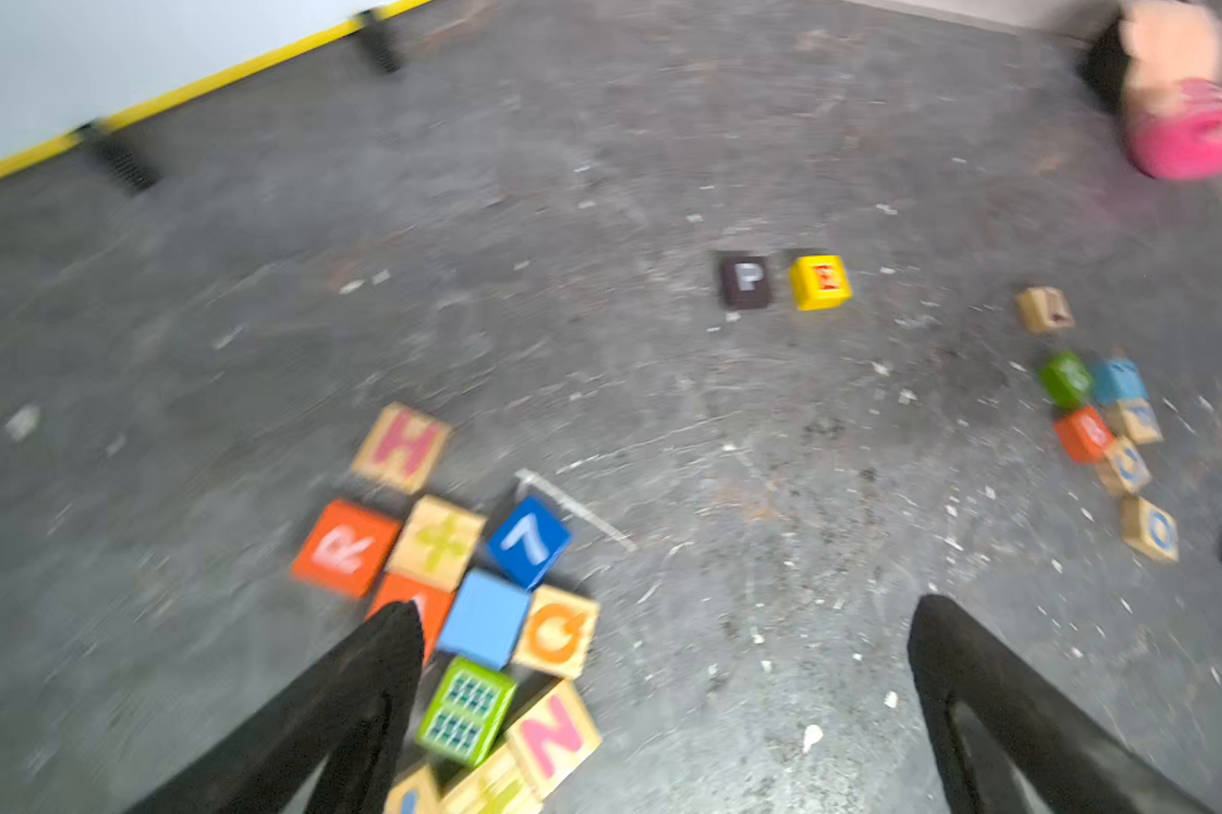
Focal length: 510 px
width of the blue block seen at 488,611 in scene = 3.1 centimetres
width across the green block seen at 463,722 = 3.0 centimetres
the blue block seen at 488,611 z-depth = 22.4 centimetres
